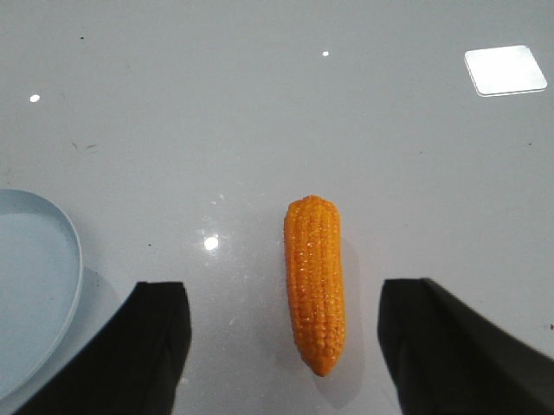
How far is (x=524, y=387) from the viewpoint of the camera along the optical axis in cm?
6.8

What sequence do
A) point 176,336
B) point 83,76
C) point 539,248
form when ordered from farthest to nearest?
point 83,76
point 539,248
point 176,336

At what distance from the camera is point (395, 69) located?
0.490 m

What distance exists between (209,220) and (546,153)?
0.319 meters

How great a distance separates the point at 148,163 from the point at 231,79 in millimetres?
148

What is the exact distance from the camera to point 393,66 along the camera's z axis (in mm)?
494

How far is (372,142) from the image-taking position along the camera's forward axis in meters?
0.432

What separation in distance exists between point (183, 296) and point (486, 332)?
0.227ft

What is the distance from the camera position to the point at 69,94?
1.765ft

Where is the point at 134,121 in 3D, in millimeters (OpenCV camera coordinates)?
(-161, -88, 494)

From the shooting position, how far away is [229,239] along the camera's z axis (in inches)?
15.25

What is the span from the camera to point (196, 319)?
1.140ft

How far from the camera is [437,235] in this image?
363 millimetres

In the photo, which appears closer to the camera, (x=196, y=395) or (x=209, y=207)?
(x=196, y=395)

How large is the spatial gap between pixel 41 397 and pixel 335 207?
293 millimetres

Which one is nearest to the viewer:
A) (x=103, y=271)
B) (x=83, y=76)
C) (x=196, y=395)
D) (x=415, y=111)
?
(x=196, y=395)

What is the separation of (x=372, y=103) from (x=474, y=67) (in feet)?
0.405

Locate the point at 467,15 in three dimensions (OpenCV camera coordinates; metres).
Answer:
(0.239, -0.226, 0.531)

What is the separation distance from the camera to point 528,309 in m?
0.320

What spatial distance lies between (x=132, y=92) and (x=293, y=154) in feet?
0.754

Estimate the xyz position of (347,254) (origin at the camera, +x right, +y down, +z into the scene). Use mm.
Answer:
(63, 49, 364)

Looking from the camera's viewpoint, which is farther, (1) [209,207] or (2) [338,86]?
(2) [338,86]

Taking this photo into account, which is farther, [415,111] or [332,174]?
[415,111]
